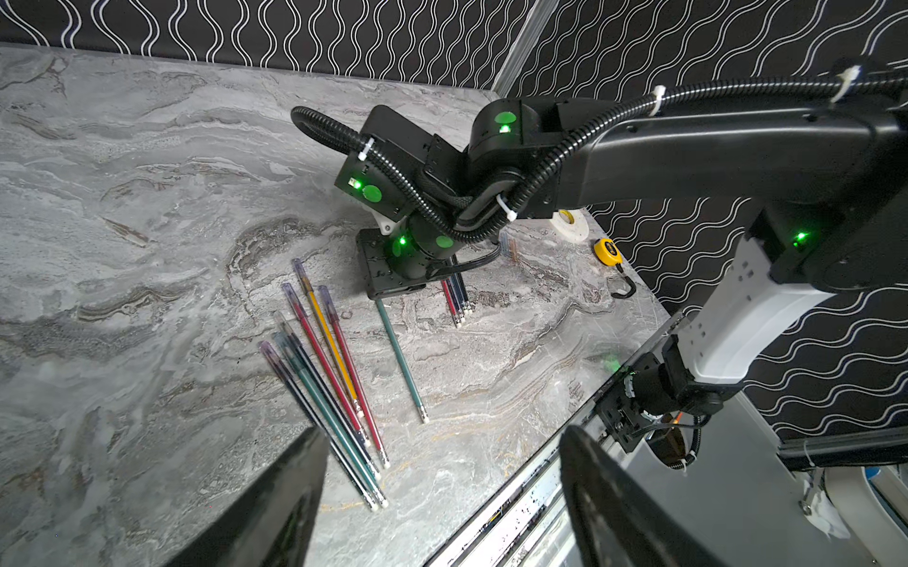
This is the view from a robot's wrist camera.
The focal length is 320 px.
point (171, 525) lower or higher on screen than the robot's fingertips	lower
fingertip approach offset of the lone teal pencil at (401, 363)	23.4 centimeters
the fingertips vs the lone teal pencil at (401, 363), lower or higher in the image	lower
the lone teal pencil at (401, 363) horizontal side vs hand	left
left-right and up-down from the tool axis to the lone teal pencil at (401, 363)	left: 5.4 centimeters, down: 18.3 centimeters
